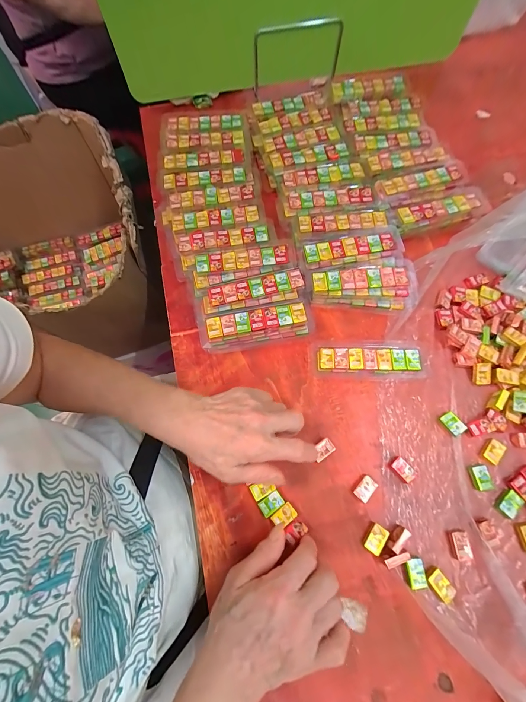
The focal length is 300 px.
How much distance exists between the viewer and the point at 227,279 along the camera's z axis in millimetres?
393

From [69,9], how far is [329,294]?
2.585 feet

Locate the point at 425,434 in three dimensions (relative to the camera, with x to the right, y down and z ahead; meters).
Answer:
(0.186, 0.095, 0.341)

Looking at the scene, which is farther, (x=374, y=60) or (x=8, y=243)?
(x=8, y=243)

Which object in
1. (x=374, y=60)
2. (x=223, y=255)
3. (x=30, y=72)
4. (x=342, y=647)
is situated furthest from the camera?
(x=30, y=72)

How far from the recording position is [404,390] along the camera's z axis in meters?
0.361

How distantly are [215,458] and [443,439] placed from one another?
261 millimetres

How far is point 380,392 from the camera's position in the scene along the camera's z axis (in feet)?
1.185

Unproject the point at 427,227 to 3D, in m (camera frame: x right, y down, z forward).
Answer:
(0.239, -0.179, 0.431)

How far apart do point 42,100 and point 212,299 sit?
1.256 m

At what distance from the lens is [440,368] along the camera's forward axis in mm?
368

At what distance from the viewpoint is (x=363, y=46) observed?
1.863 feet

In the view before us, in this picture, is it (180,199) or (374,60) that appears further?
(374,60)

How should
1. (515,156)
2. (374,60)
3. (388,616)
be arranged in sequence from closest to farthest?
(388,616) < (515,156) < (374,60)

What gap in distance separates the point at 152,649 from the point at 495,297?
55.2 cm

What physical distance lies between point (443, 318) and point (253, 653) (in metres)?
0.399

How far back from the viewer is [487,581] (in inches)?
11.49

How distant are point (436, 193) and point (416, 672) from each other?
566 millimetres

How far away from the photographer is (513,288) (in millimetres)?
400

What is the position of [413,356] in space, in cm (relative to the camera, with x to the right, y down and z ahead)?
(18.1, 0.6, 36.0)

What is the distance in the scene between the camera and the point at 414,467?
332mm

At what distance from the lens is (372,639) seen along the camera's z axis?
281mm

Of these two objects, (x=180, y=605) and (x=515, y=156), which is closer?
(x=180, y=605)
